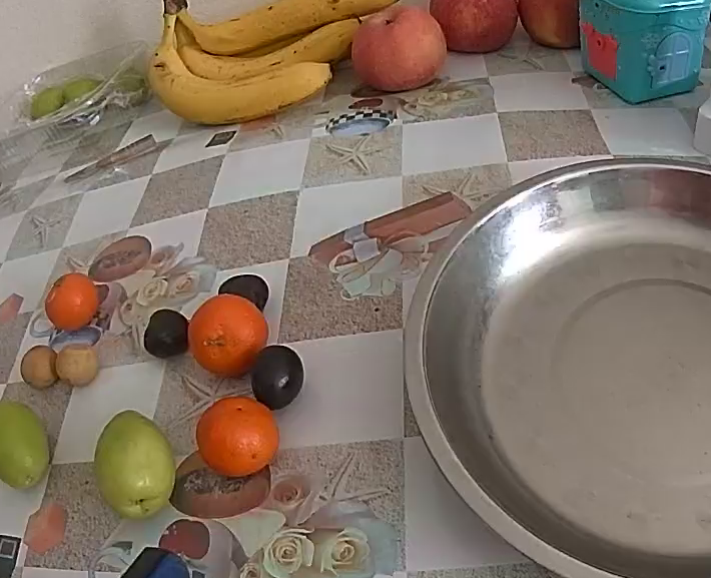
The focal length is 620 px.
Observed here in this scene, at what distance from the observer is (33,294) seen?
414 mm

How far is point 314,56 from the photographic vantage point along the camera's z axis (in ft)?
1.594

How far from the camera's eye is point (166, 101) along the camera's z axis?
49.6cm

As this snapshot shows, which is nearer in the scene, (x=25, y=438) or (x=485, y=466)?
(x=485, y=466)

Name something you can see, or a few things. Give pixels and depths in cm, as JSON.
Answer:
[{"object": "empty steel dish", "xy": [660, 372], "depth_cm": 25.0}, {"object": "teal box", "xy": [638, 29], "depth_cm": 35.1}]

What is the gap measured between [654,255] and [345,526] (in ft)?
0.674

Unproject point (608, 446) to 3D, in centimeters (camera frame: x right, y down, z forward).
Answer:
(10.4, 6.4, 23.3)

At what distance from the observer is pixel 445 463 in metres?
0.213

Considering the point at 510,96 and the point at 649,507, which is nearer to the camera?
the point at 649,507

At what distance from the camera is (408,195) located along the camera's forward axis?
0.369 meters

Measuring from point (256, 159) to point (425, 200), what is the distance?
0.458ft

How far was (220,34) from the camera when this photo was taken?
49.7cm

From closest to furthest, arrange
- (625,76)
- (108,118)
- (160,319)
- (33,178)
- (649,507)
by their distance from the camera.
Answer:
(649,507), (160,319), (625,76), (33,178), (108,118)

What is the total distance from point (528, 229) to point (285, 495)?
175 mm

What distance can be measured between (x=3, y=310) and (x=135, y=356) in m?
0.161

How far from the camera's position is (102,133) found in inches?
22.33

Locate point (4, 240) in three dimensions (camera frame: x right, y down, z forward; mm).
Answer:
(-304, -51, 469)

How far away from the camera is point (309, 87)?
0.464 meters
